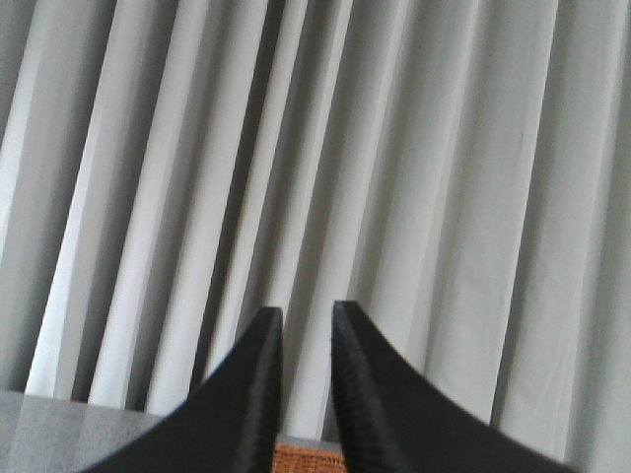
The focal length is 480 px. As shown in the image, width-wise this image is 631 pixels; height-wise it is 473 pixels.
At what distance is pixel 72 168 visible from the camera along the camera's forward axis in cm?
78.0

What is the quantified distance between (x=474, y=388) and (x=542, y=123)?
0.46 m

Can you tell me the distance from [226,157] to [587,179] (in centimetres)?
58.8

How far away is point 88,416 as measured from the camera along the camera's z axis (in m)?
0.70

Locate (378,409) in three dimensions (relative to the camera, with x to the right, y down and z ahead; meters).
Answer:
(0.009, 0.028, 0.071)

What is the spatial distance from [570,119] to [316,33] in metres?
0.45

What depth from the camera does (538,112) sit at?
82.3 cm

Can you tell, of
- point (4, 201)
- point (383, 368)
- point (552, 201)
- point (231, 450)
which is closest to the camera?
point (231, 450)

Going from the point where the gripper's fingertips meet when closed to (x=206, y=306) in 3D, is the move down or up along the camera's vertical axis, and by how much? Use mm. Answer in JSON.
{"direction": "down", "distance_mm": 110}

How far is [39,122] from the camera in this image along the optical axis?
733 millimetres

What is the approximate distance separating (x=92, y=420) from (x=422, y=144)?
2.152 ft

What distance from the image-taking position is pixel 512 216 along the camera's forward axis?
2.696ft

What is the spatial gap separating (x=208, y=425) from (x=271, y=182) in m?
0.75

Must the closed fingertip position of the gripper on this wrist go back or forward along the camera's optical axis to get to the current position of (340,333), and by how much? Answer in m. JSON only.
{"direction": "back", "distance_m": 0.018}

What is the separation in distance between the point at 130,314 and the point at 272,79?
439 mm

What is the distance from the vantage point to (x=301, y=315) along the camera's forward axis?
816 mm

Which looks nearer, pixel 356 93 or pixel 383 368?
pixel 383 368

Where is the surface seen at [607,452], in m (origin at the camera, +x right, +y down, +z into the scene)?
(0.465, 0.376, 0.780)

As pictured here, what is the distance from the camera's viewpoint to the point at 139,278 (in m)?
0.75

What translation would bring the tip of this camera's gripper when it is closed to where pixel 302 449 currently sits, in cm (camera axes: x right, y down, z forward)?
(-1.6, 24.6, 47.1)

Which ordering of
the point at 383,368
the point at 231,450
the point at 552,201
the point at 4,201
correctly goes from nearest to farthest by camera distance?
the point at 231,450 < the point at 383,368 < the point at 4,201 < the point at 552,201

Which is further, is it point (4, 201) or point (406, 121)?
point (406, 121)

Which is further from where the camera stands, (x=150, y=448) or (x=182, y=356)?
(x=182, y=356)

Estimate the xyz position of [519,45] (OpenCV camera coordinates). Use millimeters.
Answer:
(349, -295, 844)

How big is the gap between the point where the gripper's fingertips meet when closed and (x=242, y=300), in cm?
68.6

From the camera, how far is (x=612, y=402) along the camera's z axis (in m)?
0.78

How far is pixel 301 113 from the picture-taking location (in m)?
0.82
